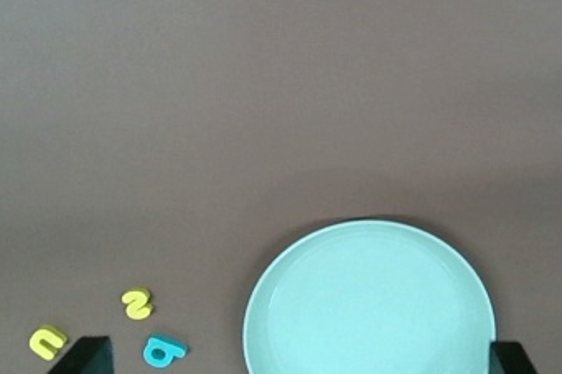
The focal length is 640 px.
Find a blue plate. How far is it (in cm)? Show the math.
Pixel: (368, 330)
Edges: (244, 336), (493, 336)
Apparent size = 493 − 244 = 249 px
Actual size ≈ 19.6 cm
Depth = focal length × actual size / apparent size = 640 × 19.6 / 249 = 50.4 cm
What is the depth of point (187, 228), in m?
0.508
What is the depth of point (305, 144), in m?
0.494
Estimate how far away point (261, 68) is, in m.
0.483
